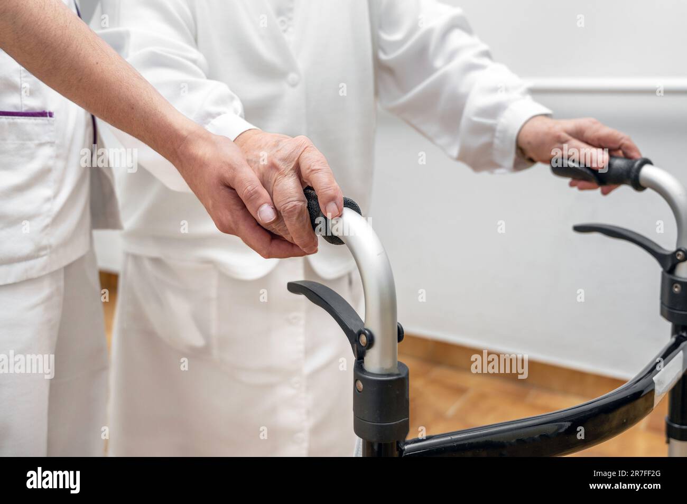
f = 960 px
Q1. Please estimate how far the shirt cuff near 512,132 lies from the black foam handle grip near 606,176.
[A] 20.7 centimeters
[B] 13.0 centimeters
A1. B

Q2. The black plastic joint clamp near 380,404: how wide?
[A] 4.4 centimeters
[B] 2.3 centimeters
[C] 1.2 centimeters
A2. A

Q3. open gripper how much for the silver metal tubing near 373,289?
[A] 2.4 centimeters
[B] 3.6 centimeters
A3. A

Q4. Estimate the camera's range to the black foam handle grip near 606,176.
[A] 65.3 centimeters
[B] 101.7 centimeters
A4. B

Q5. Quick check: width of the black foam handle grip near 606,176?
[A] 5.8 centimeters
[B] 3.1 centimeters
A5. B

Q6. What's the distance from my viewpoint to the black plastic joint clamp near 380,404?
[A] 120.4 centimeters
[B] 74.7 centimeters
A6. B

